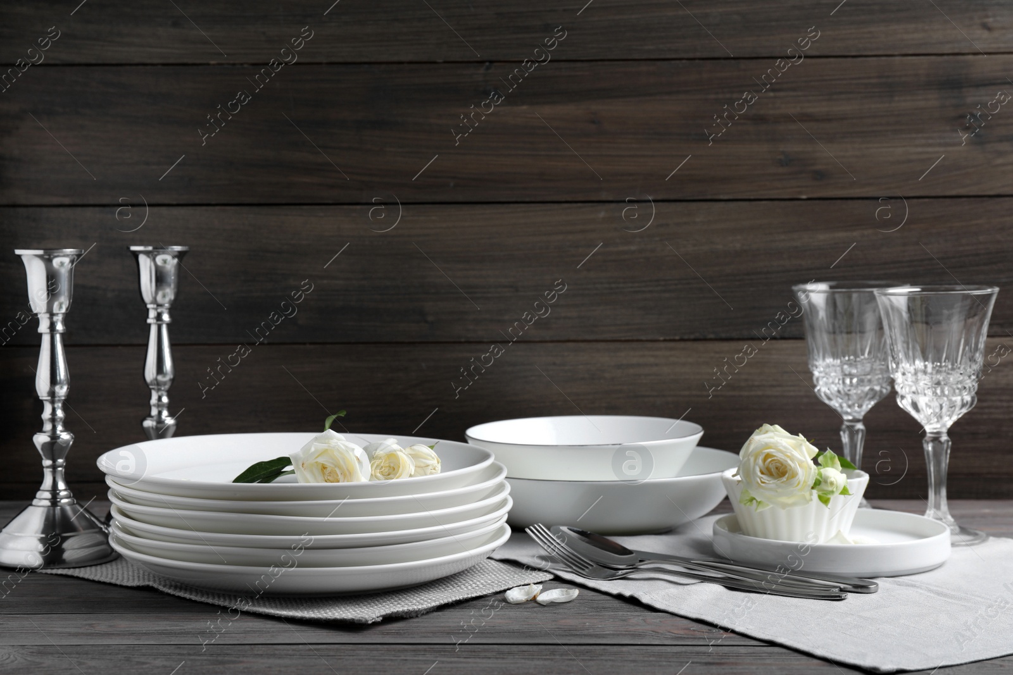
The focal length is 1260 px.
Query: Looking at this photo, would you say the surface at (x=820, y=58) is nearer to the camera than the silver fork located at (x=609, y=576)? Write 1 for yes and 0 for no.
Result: 0
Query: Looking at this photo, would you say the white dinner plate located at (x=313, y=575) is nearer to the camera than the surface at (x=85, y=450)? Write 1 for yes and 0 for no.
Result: 1
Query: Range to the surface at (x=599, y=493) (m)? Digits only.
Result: 0.882
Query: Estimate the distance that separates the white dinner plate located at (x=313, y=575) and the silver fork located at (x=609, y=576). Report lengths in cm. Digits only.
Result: 19.0
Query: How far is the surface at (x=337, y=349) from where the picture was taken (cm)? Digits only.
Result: 107.8
